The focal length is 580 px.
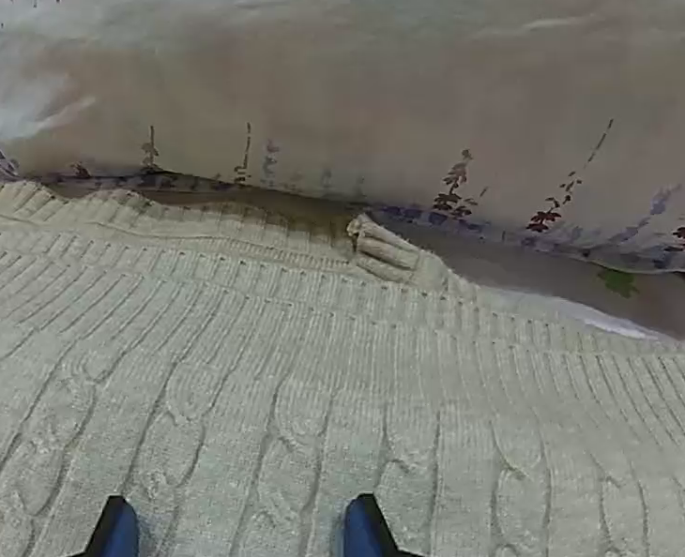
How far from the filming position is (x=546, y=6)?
15.4cm

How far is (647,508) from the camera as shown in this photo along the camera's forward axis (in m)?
0.129

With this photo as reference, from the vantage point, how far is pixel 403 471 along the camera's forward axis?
0.130 metres

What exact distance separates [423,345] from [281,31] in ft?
0.352

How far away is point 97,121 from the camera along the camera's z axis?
0.668ft

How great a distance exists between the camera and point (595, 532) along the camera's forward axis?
0.121 meters

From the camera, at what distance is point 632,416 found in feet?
0.532

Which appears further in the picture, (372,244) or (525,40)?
(372,244)

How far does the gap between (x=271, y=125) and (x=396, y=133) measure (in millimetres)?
43

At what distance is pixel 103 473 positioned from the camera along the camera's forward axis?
0.376 ft

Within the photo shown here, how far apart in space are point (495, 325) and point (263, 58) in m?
0.116

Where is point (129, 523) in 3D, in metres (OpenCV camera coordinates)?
(-0.040, 0.047, 0.098)

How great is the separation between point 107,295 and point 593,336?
0.170 metres

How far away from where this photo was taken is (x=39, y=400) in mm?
128

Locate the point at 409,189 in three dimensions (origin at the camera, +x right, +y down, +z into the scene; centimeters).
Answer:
(2.5, -3.3, 21.1)

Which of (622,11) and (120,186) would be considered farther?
(120,186)

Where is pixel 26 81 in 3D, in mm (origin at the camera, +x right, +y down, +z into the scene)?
(-122, -86, 199)

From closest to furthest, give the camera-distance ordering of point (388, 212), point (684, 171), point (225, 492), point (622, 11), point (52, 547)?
point (52, 547) → point (225, 492) → point (622, 11) → point (684, 171) → point (388, 212)

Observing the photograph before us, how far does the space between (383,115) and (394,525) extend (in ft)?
0.425

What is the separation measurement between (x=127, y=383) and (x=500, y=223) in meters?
0.152

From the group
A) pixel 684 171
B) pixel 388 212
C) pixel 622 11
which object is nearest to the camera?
pixel 622 11

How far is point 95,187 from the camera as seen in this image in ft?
0.726

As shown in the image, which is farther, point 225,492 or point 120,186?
point 120,186
